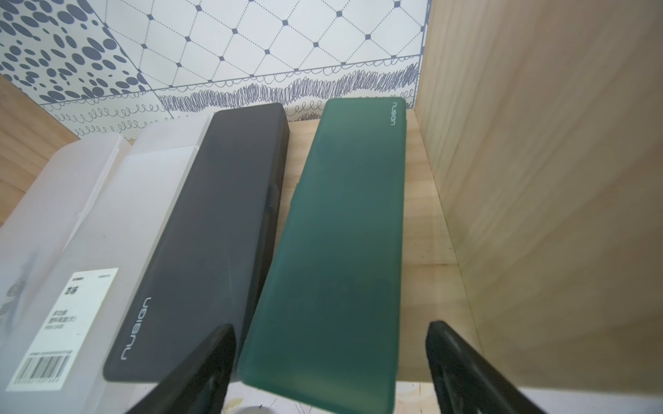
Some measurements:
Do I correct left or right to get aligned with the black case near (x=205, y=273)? left
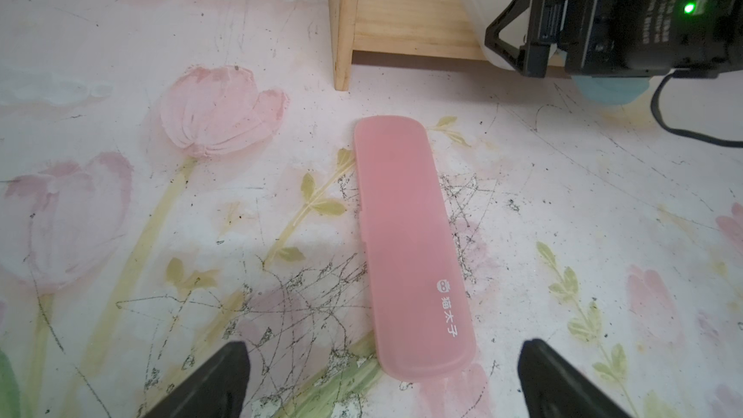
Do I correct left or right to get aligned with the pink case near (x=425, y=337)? right
